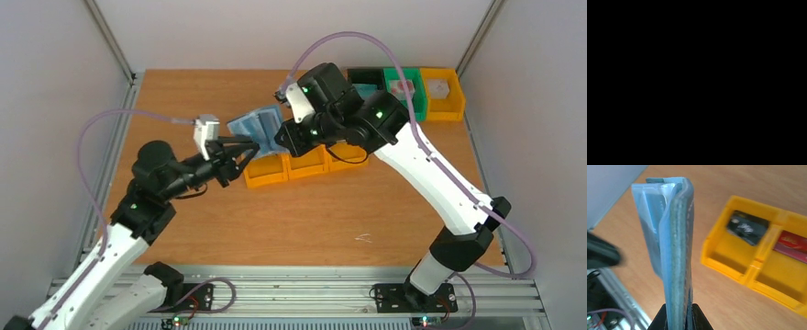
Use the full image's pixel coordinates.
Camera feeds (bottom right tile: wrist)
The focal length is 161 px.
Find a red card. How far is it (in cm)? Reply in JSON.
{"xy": [796, 243], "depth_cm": 36.7}
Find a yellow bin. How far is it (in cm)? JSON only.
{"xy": [712, 254], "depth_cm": 43.2}
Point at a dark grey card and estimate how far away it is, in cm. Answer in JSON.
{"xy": [747, 227], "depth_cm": 39.0}
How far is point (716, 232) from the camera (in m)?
0.386
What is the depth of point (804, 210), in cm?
39.3
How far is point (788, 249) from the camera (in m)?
0.371
